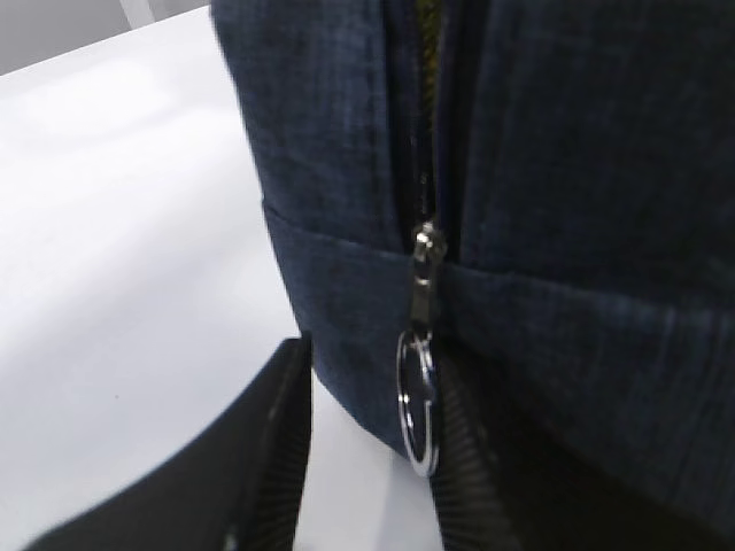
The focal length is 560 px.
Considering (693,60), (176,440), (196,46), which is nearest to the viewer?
(693,60)

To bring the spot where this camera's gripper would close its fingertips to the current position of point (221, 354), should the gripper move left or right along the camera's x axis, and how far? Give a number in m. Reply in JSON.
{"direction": "left", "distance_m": 0.057}

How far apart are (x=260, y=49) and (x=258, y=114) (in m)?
0.013

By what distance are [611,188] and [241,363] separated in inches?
6.71

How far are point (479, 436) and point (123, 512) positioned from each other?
4.6 centimetres

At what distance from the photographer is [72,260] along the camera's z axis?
28.8 centimetres

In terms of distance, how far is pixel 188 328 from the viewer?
0.235 m

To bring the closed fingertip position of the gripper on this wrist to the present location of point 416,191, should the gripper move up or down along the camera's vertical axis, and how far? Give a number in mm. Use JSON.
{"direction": "up", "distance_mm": 36}

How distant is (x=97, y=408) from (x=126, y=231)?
0.119m

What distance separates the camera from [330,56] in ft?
0.290

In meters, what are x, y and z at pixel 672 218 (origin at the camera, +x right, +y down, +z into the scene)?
(0.039, -0.005, 0.073)

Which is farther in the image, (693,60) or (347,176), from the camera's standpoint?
(347,176)

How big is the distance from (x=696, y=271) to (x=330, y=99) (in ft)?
0.197

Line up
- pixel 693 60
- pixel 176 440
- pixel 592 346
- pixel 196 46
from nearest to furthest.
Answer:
pixel 693 60
pixel 592 346
pixel 176 440
pixel 196 46

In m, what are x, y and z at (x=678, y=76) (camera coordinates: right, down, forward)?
(0.034, -0.020, 0.062)

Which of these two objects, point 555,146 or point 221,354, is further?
point 221,354

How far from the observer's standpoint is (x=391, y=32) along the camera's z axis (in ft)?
0.269

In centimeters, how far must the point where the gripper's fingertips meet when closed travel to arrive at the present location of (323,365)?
3.1

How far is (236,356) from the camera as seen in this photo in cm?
21.9

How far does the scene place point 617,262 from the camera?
0.268 ft

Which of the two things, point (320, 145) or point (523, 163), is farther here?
point (320, 145)

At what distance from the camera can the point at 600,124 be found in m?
0.069

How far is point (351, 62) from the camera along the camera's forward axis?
8.7 cm

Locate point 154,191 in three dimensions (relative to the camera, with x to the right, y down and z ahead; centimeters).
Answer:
(-12.7, -3.7, 33.3)

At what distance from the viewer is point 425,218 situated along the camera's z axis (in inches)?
3.85

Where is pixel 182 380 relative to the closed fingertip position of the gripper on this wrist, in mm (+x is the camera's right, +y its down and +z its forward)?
(-70, 22, 92)
